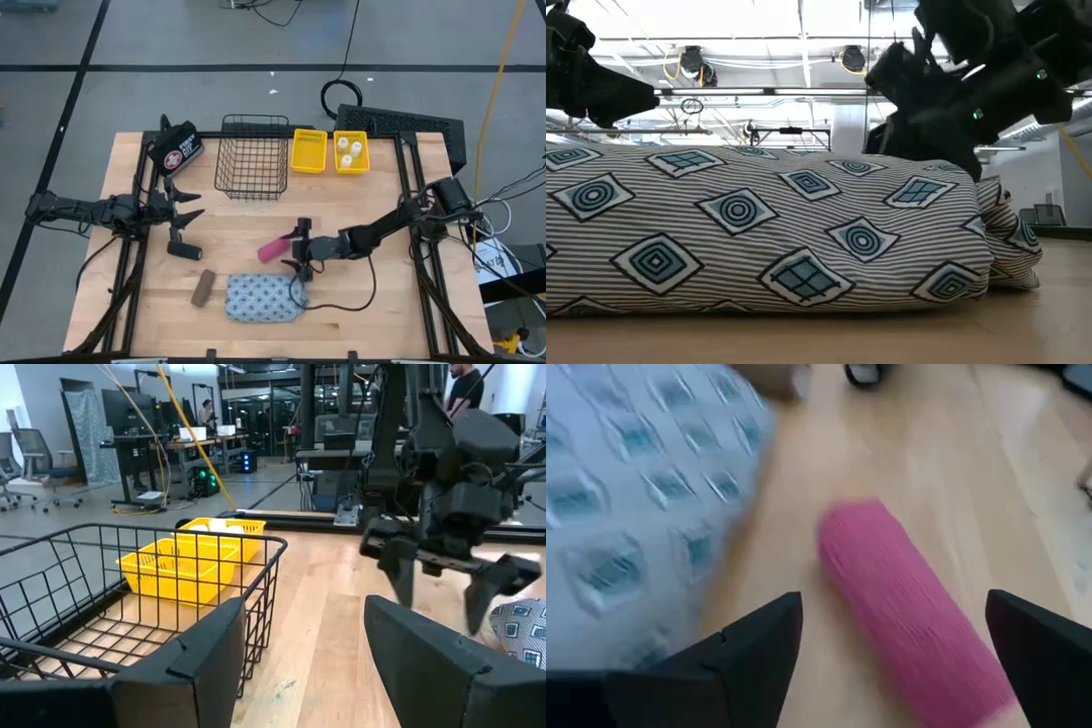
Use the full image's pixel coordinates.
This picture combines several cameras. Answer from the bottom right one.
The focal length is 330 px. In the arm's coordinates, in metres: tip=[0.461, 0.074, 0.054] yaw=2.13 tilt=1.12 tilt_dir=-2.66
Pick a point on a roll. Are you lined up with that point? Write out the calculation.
Roll: at (906, 606)
Where the gripper would land if it went straight down: (879, 637)
Error right in the image ≈ 0.009 m
Error up in the image ≈ 0.009 m
Image right, in the arm's axes = (cos(yaw), sin(yaw)) = (cos(2.13), sin(2.13)) = (-0.531, 0.848)
Image up, in the arm's axes = (-sin(yaw), cos(yaw)) = (-0.848, -0.531)
Move = error right × image right + error up × image up = 0.009 × (-0.531, 0.848) + 0.009 × (-0.848, -0.531) = (-0.012, 0.003) m
Goal = tip + move = (0.461, 0.074) + (-0.012, 0.003) = (0.449, 0.077) m
Length of the move = √((-0.012)² + 0.003²) = 0.012 m
Lined up (within 0.02 m)? 0.012 < 0.02, so yes
